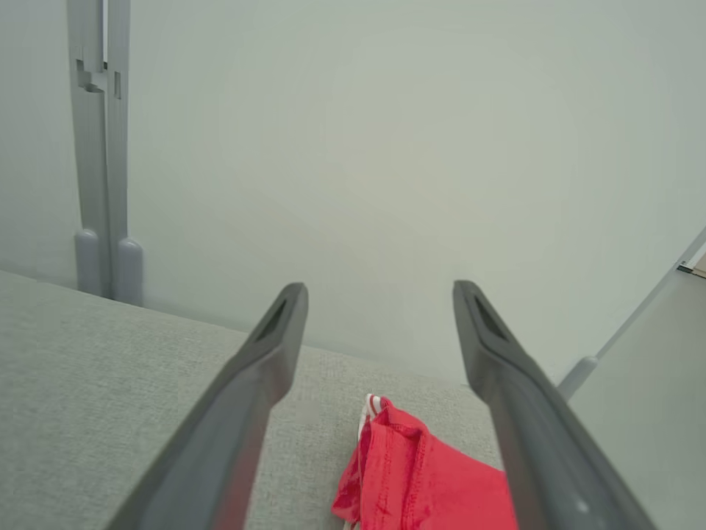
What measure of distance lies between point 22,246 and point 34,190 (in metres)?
0.121

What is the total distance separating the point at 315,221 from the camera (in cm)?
60.9

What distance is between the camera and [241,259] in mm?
646

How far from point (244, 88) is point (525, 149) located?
1.386 ft

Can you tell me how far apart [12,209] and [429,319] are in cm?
74.5

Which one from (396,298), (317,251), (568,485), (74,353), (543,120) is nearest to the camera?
(568,485)

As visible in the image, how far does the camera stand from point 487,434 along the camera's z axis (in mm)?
353

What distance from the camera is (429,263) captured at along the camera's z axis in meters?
0.653

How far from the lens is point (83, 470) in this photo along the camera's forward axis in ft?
0.701

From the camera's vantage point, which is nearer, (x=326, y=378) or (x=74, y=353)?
(x=74, y=353)

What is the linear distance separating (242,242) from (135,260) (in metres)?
0.195

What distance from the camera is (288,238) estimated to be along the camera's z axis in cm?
62.6

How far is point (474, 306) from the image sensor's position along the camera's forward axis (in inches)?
3.70

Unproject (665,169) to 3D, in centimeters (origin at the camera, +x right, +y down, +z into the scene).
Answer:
(50.8, -15.5, 56.2)

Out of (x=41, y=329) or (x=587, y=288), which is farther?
(x=587, y=288)

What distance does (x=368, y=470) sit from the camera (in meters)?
0.228

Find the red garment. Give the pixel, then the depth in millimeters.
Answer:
[425, 478], 243 millimeters

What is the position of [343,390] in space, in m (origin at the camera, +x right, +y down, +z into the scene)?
(-0.007, 0.115, 0.334)
